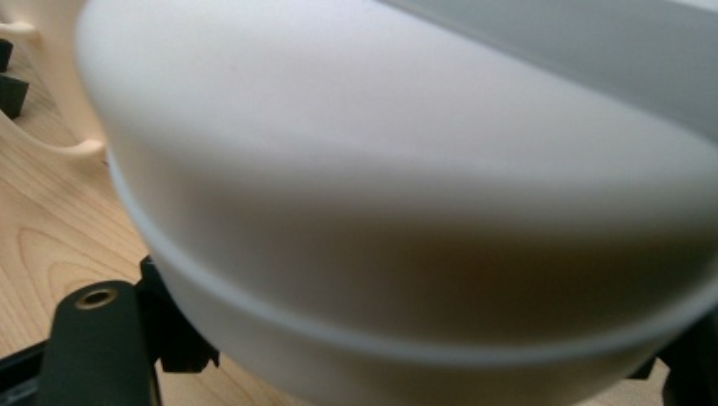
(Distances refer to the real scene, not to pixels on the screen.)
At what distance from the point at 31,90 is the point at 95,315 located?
10.63 inches

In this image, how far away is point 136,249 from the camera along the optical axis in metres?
0.16

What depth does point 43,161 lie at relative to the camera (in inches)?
7.73

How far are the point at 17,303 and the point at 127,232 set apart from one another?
0.145 ft

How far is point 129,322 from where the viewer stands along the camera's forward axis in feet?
0.20

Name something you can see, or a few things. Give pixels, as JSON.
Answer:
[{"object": "bowl", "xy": [407, 185]}]

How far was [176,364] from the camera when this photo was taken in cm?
7.3

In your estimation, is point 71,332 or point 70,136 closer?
point 71,332

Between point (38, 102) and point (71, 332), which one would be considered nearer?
point (71, 332)

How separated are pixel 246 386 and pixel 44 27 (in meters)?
0.15

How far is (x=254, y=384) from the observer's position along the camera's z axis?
0.12m

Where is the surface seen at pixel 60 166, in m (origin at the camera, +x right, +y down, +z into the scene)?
(-0.158, -0.019, 0.194)

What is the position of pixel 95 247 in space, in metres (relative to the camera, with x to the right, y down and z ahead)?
(-0.114, 0.020, 0.158)

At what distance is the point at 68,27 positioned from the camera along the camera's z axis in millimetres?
138

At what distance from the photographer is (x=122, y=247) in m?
0.16

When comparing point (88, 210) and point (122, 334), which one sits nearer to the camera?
point (122, 334)

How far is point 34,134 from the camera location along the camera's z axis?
213 mm
